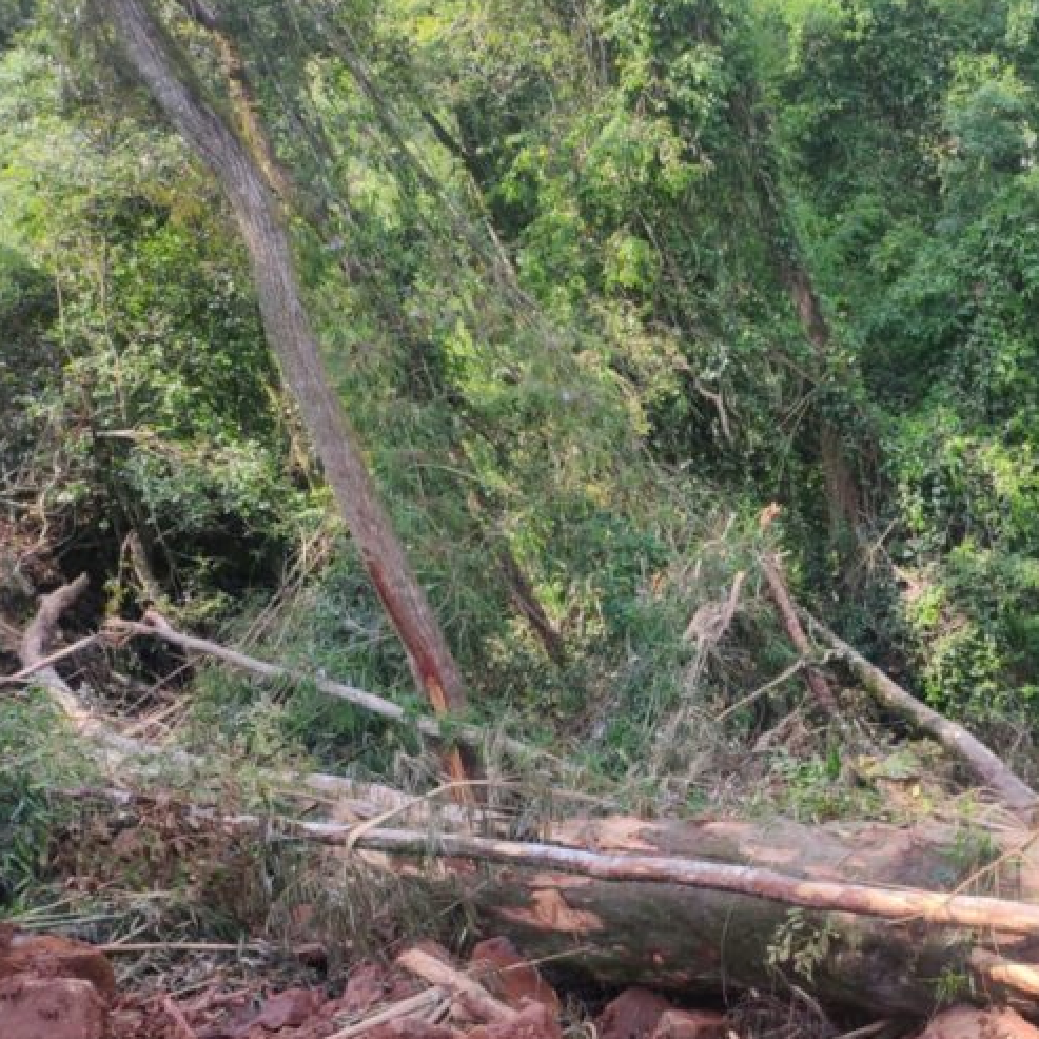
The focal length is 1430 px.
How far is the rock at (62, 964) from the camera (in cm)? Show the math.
Endpoints: (9, 948), (115, 977)
Real size ~ 32.9 cm
Apparent size = sqrt((115 - 9)**2 + (977 - 948)**2) = 110 px
Distance = focal length * real size / apparent size = 1430 * 32.9 / 110 = 427.7 cm
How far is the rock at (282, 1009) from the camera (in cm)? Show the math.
Endpoints: (255, 1017), (320, 1005)
Real size ~ 20.2 cm
Apparent size = sqrt((320 - 255)**2 + (1017 - 1005)**2) = 66 px
Distance = focal length * real size / apparent size = 1430 * 20.2 / 66 = 437.7 cm
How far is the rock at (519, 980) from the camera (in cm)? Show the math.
Endpoints: (479, 941), (559, 1014)
Real size ~ 37.7 cm
Apparent size = sqrt((559 - 479)**2 + (1014 - 941)**2) = 108 px
Distance = focal length * real size / apparent size = 1430 * 37.7 / 108 = 499.2 cm
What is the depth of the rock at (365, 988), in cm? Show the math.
Endpoints: (362, 963), (362, 1010)
Real size ~ 15.1 cm
Apparent size = 1010 - 963 = 47 px
Distance = focal length * real size / apparent size = 1430 * 15.1 / 47 = 459.4 cm
